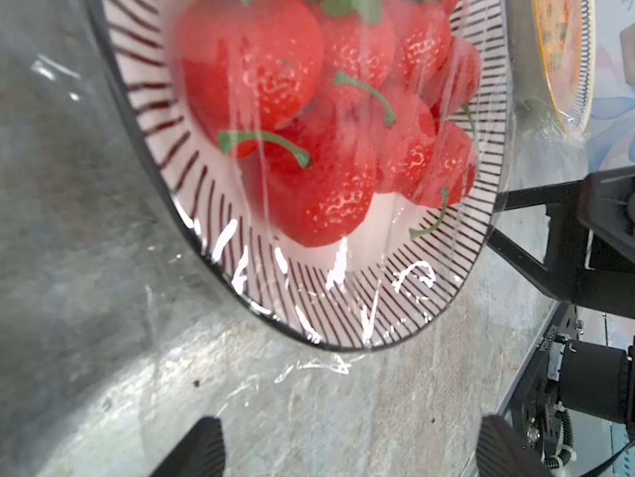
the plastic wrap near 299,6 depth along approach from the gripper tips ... 52 mm.
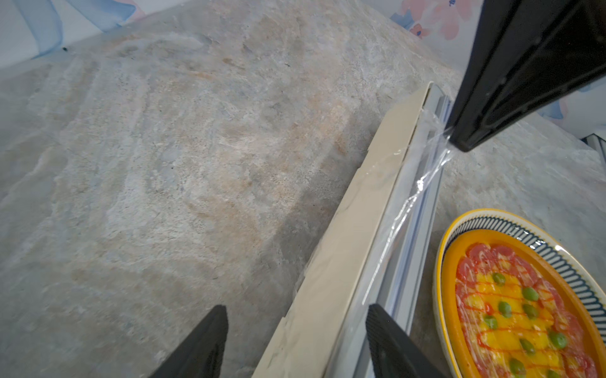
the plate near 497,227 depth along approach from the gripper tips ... 126 mm.
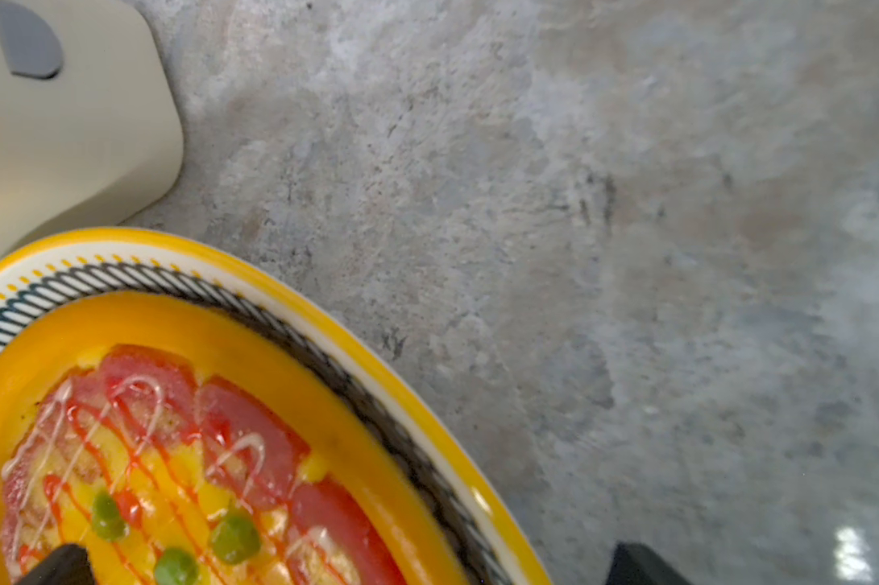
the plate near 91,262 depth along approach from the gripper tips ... 44 mm.
